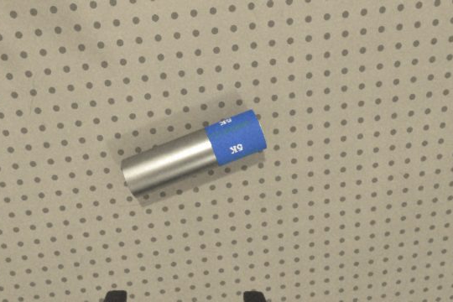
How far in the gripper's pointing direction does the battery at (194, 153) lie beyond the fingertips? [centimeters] 8.0 centimeters more.
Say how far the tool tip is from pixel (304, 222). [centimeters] The fingertips are 12.9 centimeters from pixel (304, 222).
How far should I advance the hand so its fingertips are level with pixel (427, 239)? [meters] Approximately 0.104 meters.
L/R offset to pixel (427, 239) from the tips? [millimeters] About 145 millimeters to the right, I think.
